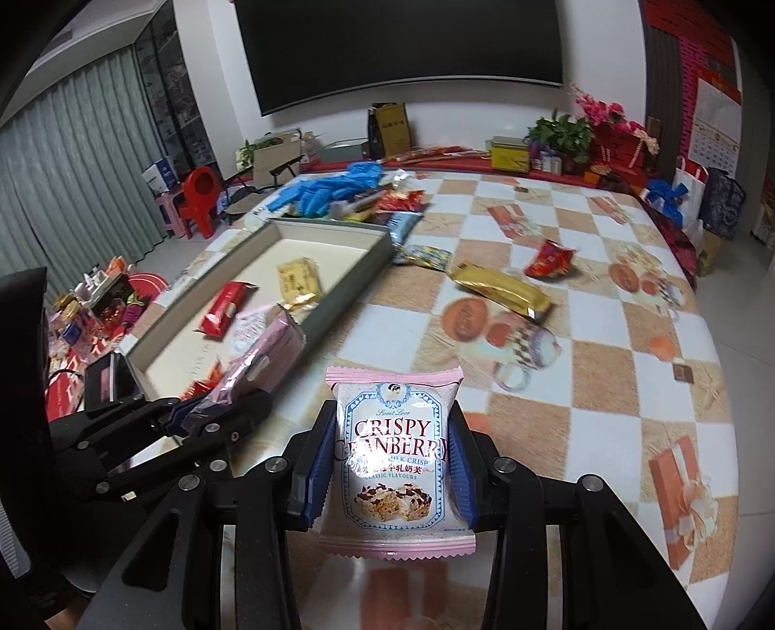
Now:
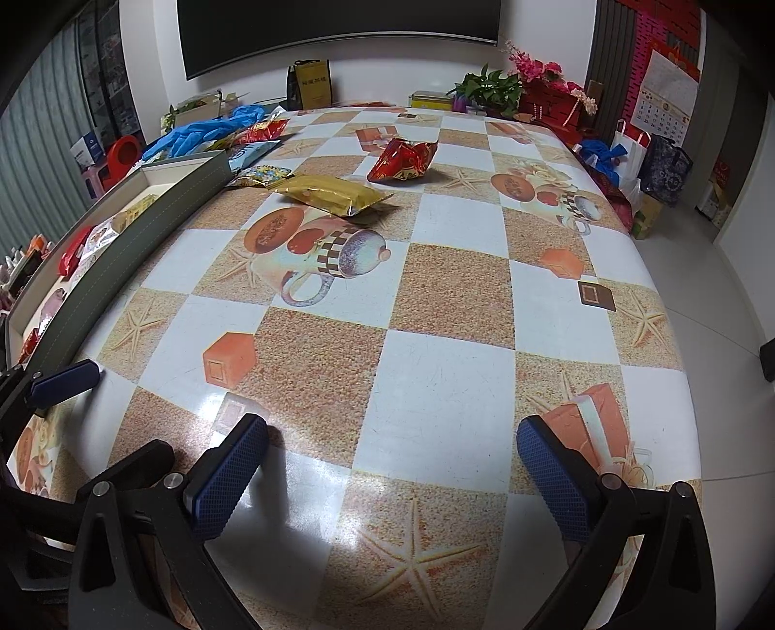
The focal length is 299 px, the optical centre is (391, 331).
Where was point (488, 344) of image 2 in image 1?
[626, 415]
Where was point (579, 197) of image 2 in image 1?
[669, 283]
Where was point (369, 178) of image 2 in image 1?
[526, 273]
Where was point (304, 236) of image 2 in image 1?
[496, 330]
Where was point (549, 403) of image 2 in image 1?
[658, 449]
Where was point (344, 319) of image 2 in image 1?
[544, 401]
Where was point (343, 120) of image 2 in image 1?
[467, 192]
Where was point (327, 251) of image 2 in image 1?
[519, 346]
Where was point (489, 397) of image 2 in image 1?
[628, 447]
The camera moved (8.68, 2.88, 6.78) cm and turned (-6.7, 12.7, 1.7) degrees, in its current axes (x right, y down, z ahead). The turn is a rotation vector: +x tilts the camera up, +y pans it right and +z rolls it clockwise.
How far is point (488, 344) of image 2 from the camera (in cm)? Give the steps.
Same point in image 1: (626, 415)
Lens distortion: too large to triangulate
Depth by eye ~ 13.1 cm
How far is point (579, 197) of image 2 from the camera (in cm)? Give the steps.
Same point in image 1: (669, 283)
Lens distortion: too large to triangulate
Depth by eye ~ 21.6 cm
